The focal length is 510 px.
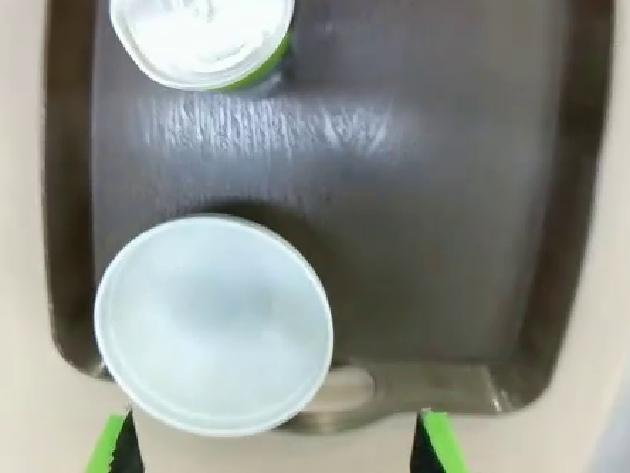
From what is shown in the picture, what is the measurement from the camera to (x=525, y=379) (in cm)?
28.0

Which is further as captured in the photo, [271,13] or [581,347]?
[581,347]

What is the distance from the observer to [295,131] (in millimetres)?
259

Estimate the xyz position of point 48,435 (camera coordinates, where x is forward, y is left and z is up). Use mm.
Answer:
(311, 188, -139)

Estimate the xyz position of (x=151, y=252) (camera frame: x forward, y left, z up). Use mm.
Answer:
(243, 80, -7)

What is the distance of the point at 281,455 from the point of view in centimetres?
31.3

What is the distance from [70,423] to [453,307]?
10.34 inches

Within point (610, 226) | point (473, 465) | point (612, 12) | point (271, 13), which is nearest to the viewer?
point (271, 13)

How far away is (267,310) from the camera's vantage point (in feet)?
0.874

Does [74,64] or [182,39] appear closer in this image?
[182,39]

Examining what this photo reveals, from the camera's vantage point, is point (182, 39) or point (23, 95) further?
point (23, 95)

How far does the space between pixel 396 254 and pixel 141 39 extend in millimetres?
181

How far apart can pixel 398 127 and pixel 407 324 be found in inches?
4.31

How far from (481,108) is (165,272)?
7.27 inches

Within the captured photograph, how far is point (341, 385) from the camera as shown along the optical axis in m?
0.293

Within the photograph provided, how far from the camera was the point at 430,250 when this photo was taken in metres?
0.275

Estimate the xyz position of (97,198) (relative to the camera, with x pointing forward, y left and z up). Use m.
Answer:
(0.267, 0.120, 0.023)

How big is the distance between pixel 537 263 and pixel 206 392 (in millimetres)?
198

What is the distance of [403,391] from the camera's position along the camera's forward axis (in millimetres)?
282

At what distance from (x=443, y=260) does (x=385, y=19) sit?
0.131m

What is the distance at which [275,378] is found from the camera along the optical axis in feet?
0.852

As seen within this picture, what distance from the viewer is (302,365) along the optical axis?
0.252 m

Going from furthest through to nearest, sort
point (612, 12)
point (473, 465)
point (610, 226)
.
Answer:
point (473, 465), point (610, 226), point (612, 12)
